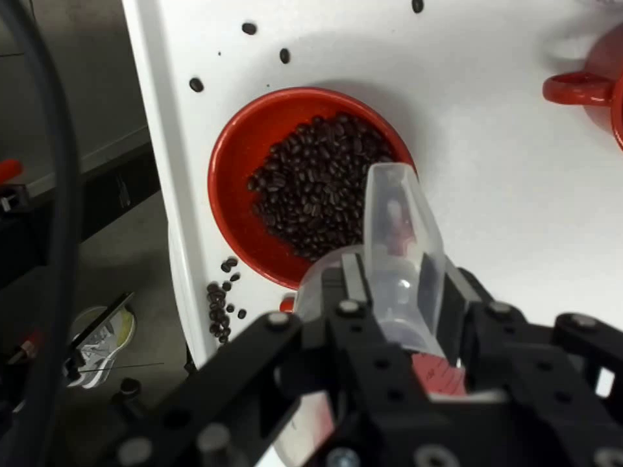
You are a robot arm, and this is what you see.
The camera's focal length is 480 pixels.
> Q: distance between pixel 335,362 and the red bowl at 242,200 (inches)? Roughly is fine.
Approx. 12in
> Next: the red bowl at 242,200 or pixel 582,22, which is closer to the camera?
Pixel 582,22
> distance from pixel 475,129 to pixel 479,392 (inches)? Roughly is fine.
Approx. 11in
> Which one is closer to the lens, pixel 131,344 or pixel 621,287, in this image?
Pixel 621,287
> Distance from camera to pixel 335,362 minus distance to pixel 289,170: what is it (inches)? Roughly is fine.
Approx. -11in
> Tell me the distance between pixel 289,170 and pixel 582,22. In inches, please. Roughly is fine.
Approx. 9in
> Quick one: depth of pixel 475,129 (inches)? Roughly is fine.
Approx. 14in
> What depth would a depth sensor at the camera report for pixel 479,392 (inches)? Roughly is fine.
Approx. 4in
